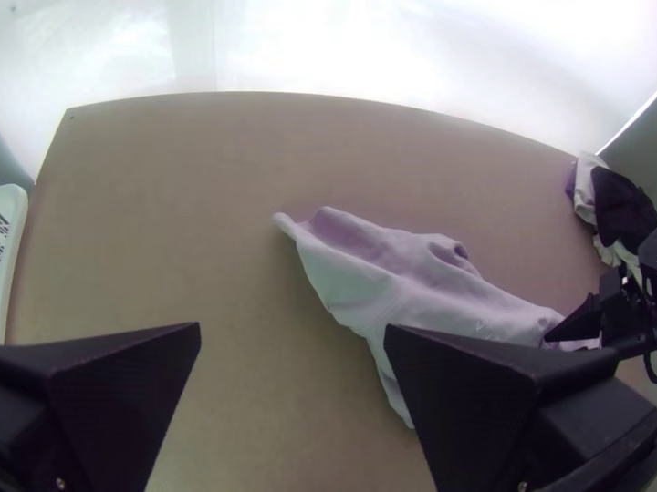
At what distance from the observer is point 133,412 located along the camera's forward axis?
57 millimetres

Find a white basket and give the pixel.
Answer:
(10, 255)

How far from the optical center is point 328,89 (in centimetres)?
63.7

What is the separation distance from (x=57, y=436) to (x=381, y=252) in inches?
12.01

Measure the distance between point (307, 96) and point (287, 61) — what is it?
0.19 meters

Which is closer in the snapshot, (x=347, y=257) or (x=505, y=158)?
(x=347, y=257)

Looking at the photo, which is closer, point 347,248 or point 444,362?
point 444,362

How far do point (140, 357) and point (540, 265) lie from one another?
53.8 cm

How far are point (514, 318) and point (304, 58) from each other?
0.58 meters

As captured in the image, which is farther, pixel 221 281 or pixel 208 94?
pixel 208 94

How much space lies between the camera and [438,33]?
1.685ft

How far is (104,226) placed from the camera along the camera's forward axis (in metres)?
0.30

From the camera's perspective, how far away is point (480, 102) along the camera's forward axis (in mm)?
690

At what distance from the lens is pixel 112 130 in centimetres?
34.6

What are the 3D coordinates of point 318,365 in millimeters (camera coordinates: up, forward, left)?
(-119, 298, 8)

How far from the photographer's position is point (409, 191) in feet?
1.35

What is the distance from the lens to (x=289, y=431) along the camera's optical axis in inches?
10.43

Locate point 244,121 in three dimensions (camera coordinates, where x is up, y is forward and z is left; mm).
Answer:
(172, 396, 112)
